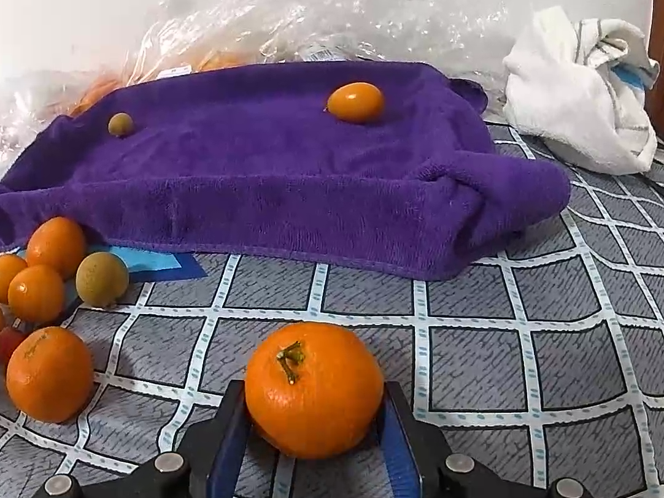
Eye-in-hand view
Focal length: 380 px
### Ignoring left and right, is the mandarin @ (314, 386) up or down from the purple towel @ (239, 161) in the picture?
Down

### Relative to the pale yellow-green fruit @ (103, 275), is the grid-patterned table cloth @ (553, 360) up or down in the image?
Down

### Is the small red fruit @ (7, 341) to the right of the mandarin or to the left of it, in the image?
Left

